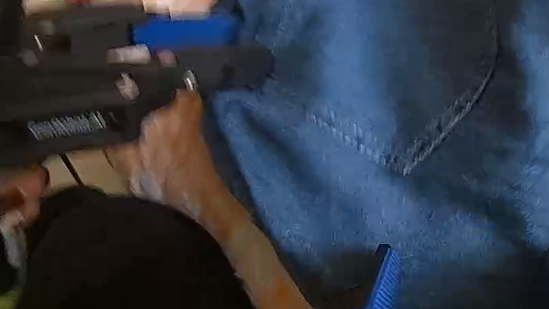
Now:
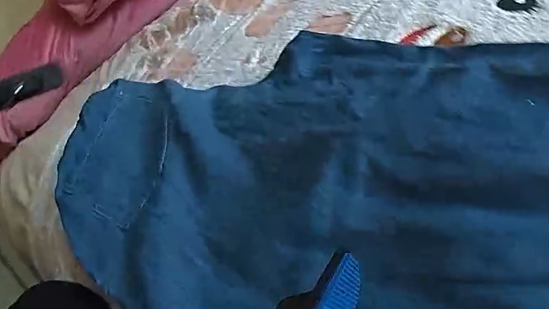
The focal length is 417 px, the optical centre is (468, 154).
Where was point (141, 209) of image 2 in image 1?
[392, 139]
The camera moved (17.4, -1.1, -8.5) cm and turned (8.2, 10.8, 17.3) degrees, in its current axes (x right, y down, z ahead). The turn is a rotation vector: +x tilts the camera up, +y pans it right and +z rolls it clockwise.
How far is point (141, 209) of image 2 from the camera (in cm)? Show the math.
Same point in image 1: (392, 139)
Lens distortion: too large to triangulate
Depth ≈ 21.9 cm
